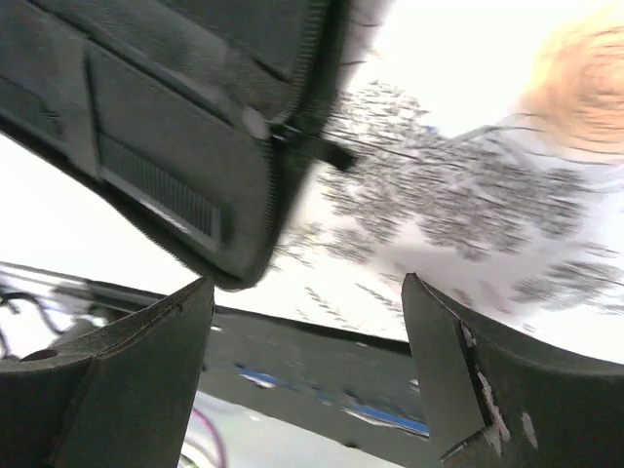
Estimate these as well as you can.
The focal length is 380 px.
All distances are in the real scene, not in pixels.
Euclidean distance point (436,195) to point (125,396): 10.3 cm
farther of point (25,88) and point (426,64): point (25,88)
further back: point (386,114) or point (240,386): point (240,386)
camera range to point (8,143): 24.7 cm
